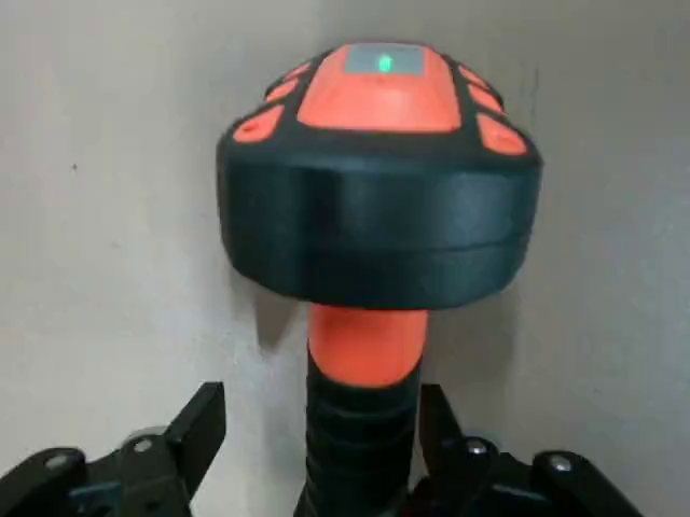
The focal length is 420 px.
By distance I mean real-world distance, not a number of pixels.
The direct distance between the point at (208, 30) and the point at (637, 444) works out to 24.1 cm.
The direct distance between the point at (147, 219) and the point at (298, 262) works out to 12.3 cm.
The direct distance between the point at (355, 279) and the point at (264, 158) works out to 2.7 cm.
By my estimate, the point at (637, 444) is 17.7 cm from the camera.
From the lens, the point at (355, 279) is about 7.4 cm away.
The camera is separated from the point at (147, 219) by 17.2 cm.
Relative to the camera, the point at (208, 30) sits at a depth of 15.4 cm.
